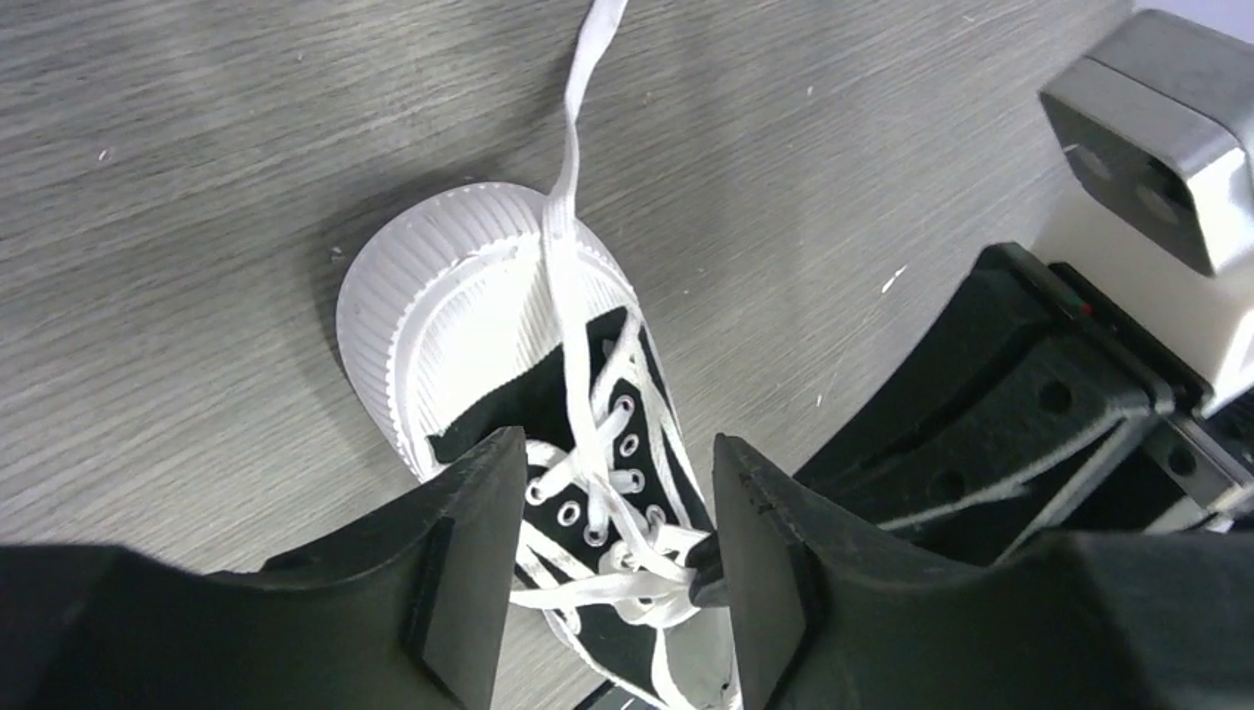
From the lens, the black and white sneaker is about seventeen centimetres away.
